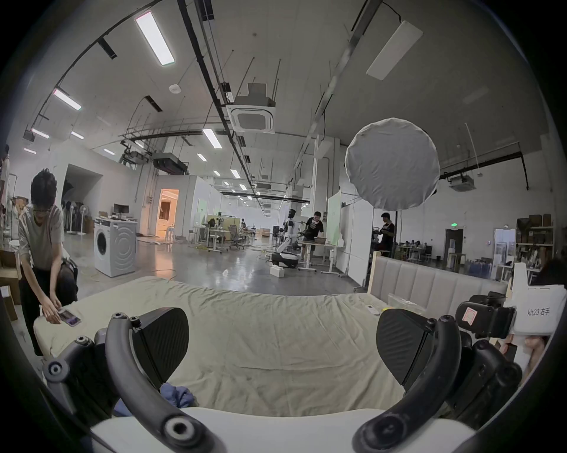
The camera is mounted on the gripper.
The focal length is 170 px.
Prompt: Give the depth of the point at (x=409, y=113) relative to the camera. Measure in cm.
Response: It's about 371.1 cm away.

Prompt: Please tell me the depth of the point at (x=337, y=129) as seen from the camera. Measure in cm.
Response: Somewhere near 558.6 cm.

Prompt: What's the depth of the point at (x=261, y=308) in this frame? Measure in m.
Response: Roughly 0.960 m.

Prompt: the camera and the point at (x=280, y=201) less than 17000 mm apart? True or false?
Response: True

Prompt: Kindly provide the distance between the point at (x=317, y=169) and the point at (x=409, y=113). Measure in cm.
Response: Looks like 417.0 cm.

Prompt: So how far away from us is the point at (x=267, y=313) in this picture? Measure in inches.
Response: It's about 35.7 in away.

